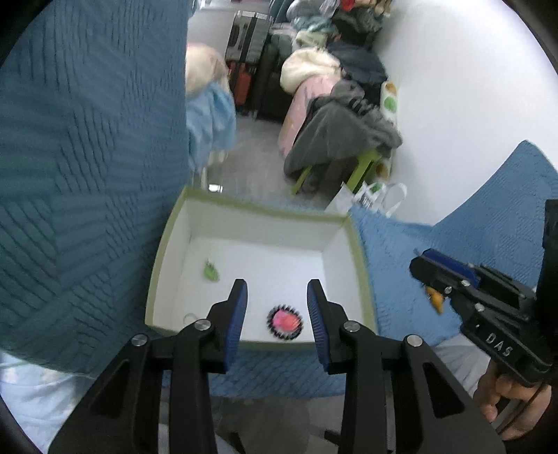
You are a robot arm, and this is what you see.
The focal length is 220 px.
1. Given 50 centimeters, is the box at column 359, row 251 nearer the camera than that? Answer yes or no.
yes
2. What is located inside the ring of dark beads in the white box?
A pink object
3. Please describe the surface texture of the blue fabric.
The blue fabric has a ribbed, quilted texture with raised wavy ridges.
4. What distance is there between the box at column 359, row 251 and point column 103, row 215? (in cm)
28.8
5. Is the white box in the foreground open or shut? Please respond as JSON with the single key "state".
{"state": "open"}
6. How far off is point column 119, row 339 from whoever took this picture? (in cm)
13.9
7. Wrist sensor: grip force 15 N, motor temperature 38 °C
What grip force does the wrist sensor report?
15 N
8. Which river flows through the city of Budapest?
The Danube flows through Budapest.
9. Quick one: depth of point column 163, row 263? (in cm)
21.4
